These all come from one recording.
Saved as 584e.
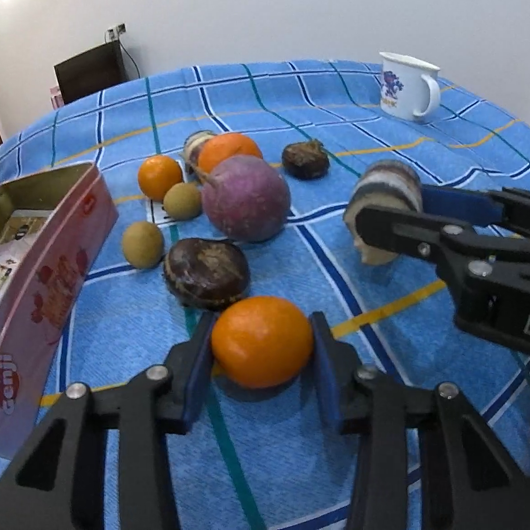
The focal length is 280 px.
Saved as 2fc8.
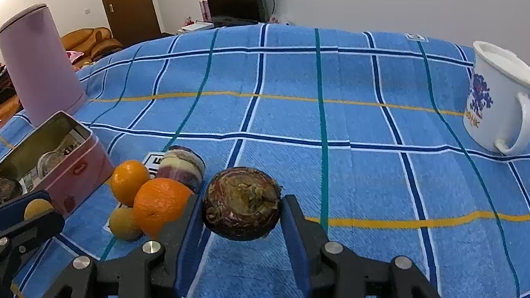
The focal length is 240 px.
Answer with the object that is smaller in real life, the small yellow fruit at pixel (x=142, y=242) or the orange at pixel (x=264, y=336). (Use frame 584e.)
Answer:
small yellow fruit
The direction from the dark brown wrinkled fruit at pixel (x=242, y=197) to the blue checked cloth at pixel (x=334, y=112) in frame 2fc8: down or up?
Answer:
up
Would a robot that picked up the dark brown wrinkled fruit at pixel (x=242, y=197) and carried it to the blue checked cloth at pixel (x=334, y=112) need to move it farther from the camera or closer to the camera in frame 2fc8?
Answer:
farther
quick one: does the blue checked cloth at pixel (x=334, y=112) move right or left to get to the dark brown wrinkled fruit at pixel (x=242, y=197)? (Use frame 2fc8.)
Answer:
left
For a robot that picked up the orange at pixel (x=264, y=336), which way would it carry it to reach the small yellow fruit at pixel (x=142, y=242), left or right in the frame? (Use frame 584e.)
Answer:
left
